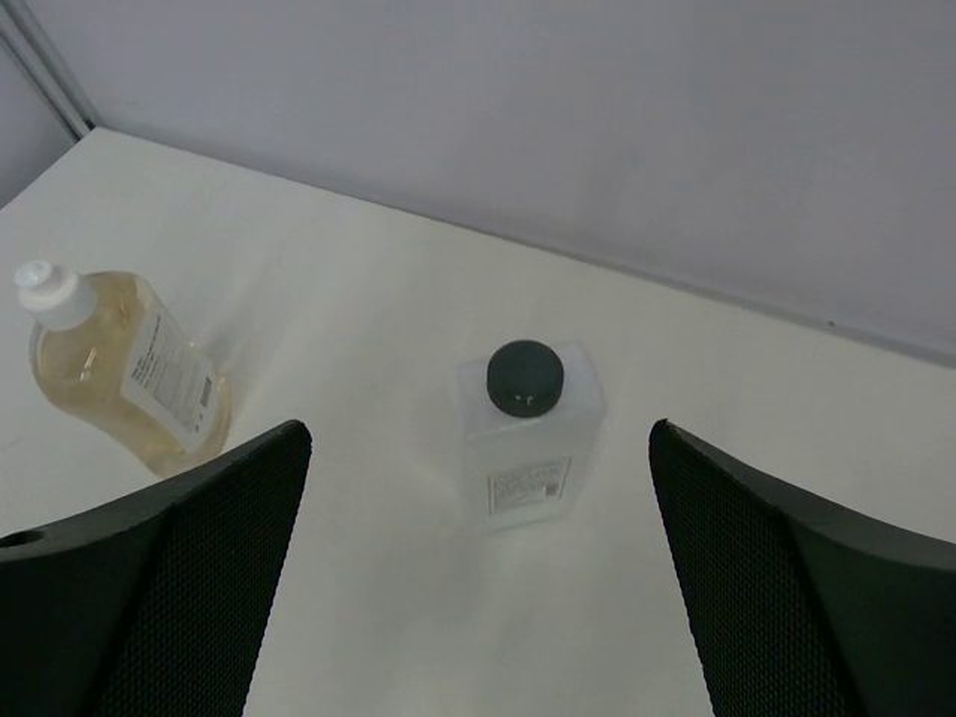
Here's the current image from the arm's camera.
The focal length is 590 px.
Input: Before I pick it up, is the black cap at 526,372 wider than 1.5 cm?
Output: Yes
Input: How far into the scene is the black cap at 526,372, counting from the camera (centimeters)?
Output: I'd estimate 26.7 cm.
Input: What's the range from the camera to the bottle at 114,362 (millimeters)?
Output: I'd estimate 328 mm.
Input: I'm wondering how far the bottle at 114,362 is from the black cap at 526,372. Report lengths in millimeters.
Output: Straight line: 237 mm.
